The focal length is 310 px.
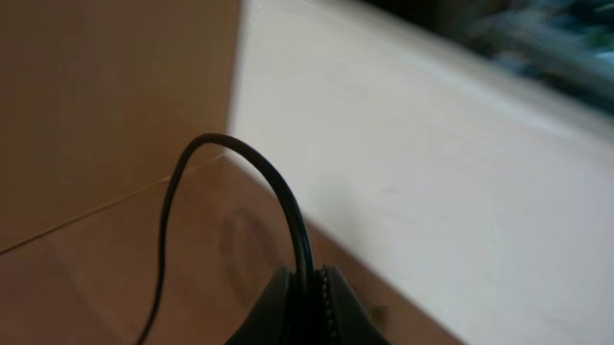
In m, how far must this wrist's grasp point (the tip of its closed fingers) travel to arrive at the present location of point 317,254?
0.485

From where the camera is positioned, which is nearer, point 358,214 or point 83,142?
point 83,142

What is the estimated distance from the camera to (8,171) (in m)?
0.380

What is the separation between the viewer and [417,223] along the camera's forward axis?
0.475 m

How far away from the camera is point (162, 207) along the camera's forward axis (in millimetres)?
550

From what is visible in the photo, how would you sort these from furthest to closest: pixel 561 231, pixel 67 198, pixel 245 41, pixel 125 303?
pixel 245 41 → pixel 67 198 → pixel 125 303 → pixel 561 231

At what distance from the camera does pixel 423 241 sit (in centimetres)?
48.0

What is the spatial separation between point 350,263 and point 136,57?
476 mm

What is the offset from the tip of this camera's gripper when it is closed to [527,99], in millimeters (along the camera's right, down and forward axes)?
(246, -117, 253)

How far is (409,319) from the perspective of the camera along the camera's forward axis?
51.7cm

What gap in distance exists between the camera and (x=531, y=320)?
0.422 m

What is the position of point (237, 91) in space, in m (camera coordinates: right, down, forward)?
(-0.141, -0.160, 0.610)

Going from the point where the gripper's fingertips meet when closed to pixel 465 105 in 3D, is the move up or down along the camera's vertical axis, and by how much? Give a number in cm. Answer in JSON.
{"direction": "up", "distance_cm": 11.6}

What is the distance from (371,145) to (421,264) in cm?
20.8

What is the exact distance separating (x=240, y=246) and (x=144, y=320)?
17.5 centimetres

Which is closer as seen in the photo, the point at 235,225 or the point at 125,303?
the point at 125,303

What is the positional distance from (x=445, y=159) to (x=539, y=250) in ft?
0.523

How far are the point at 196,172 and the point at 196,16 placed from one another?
11.79 inches

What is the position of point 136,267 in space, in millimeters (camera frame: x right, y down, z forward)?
(-259, 142, 463)

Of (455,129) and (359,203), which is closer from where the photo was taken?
(455,129)

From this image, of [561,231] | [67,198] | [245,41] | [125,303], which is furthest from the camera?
[245,41]

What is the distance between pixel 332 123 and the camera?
0.504 meters

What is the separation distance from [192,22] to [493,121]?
43.8 cm

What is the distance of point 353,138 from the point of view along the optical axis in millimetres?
490

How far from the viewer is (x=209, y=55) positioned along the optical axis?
0.520 meters

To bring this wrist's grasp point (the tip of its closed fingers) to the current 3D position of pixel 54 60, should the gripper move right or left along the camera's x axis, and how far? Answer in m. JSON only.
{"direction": "left", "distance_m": 0.294}

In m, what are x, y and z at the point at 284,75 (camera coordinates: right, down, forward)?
(-0.043, -0.166, 0.528)
